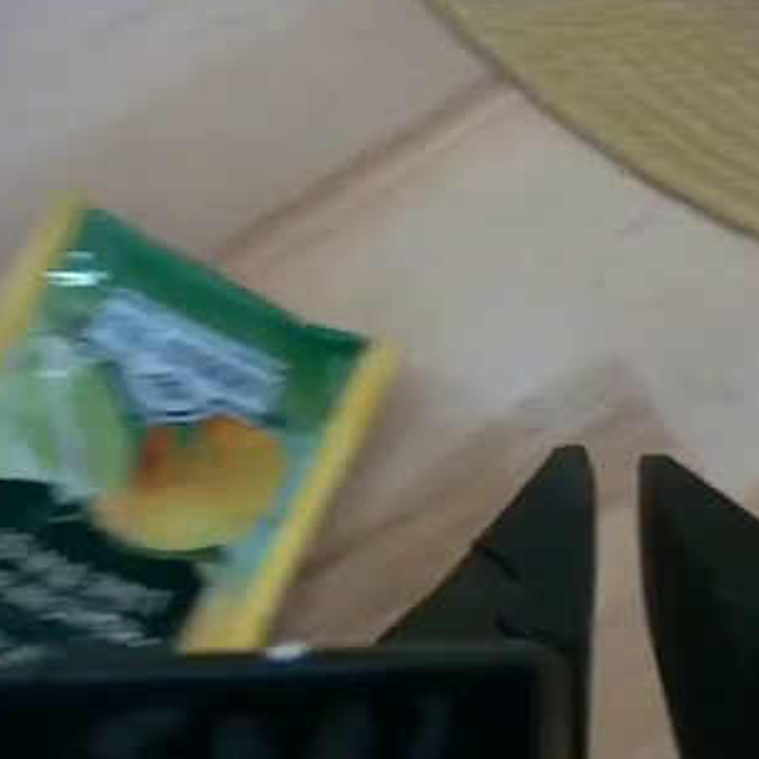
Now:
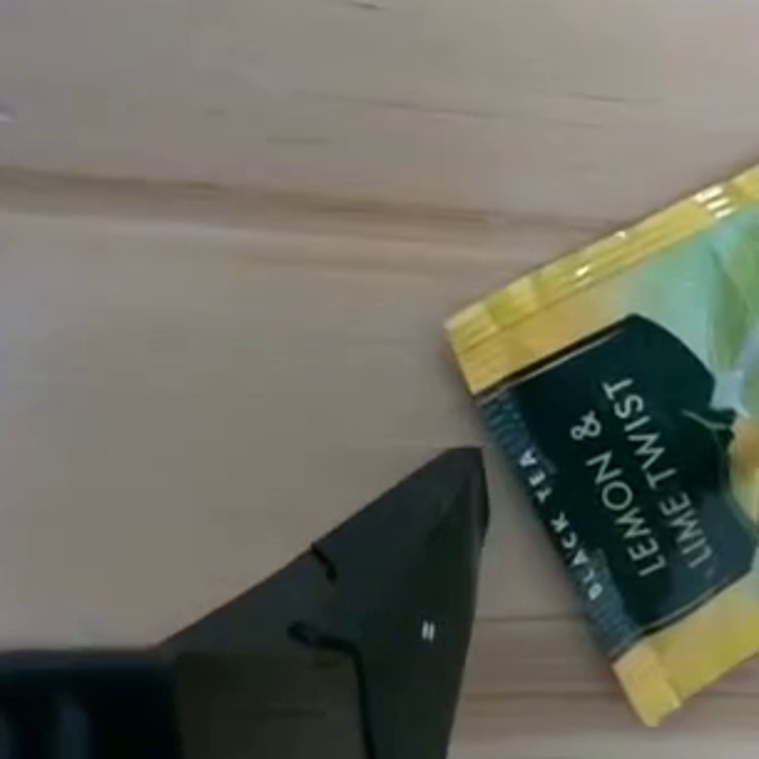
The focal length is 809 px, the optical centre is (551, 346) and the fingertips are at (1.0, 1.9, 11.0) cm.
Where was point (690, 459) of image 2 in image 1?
[85, 548]
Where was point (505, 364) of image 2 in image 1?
out of view
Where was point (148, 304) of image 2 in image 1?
out of view
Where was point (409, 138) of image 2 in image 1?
out of view
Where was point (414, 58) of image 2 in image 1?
out of view
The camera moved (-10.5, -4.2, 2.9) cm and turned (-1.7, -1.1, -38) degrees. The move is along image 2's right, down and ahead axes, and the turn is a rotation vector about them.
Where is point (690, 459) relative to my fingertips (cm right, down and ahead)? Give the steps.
In image 1: (85, 548)
Lens distortion: small
Without the rotation = (85, 548) rotated by (1.7, 1.1, 38) degrees = (88, 203)
Shift in x = 88 − 690 = -602 px
Pixels from centre = 88 − 551 = -463 px
Depth = (focal length × move right − pixels from centre × move ahead) / shift = (809 × (-10.5) − (-463) × 2.9) / (-602) = (-8494.5 − (-1342.7)) / (-602) = -7151.8 / (-602) = 11.9 cm
Right of the camera = (x − centre x) × depth / focal length = (690 − 551) × 11.9 / 809 = 2.0 cm
Down from the camera = (y − centre y) × depth / focal length = (459 − 346) × 11.9 / 809 = 1.7 cm
Offset = (right, down, depth) − fingertips = (2.0, 1.7, 11.9) − (1.0, 1.9, 11.0) = (1.0, -0.2, 0.9) cm
Is that point where the fingertips would close? maybe
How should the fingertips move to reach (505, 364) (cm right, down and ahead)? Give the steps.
In image 1: out of view, so can't triangulate
Depth by eye ≈ 11.0 cm
Right of the camera = (x − centre x) × depth / focal length = (505 − 551) × 11.0 / 809 = -0.6 cm
Down from the camera = (y − centre y) × depth / focal length = (364 − 346) × 11.0 / 809 = 0.2 cm
Offset = (right, down, depth) − fingertips = (-0.6, 0.2, 11.0) − (1.0, 1.9, 11.0) = (-1.6, -1.7, 0.0) cm
Is that point where the fingertips would close? maybe
